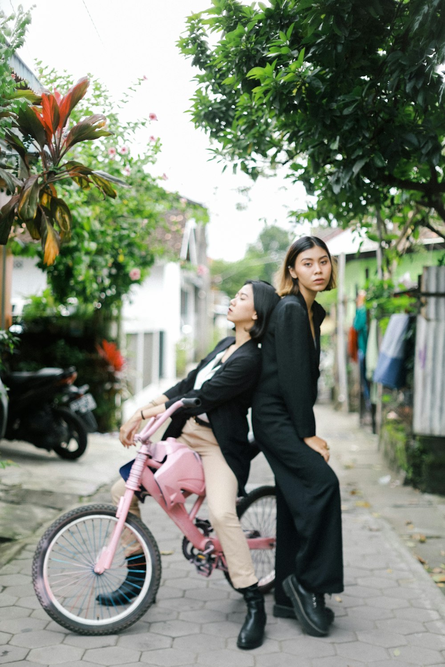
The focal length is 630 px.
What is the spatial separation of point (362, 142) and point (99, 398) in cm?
579

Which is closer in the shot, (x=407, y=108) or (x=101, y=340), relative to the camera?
(x=407, y=108)

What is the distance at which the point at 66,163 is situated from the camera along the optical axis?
127 inches

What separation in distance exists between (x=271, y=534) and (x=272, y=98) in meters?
2.69

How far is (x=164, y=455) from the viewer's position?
328 centimetres

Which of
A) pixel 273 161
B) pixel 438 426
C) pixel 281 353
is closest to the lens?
pixel 281 353

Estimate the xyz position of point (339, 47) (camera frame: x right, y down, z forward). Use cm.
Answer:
(56, -138, 304)

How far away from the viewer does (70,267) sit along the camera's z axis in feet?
23.6

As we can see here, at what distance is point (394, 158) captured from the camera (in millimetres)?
3443

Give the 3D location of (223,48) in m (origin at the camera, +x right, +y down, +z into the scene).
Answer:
(0.01, -1.56, 3.45)

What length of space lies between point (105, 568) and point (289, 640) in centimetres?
102

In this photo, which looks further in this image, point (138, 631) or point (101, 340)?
point (101, 340)

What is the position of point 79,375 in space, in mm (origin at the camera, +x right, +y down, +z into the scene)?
(-1859, 554, 8242)

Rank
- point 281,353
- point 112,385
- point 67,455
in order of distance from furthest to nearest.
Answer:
point 112,385
point 67,455
point 281,353

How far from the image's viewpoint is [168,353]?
17.9 metres

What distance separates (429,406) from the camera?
5855 millimetres

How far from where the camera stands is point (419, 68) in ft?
9.77

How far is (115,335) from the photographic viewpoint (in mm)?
8789

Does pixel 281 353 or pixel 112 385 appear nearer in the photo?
pixel 281 353

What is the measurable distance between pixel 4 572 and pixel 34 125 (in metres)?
2.73

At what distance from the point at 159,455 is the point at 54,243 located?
121 centimetres

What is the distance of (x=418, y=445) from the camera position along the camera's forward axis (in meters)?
6.27

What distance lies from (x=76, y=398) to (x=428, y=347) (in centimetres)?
382
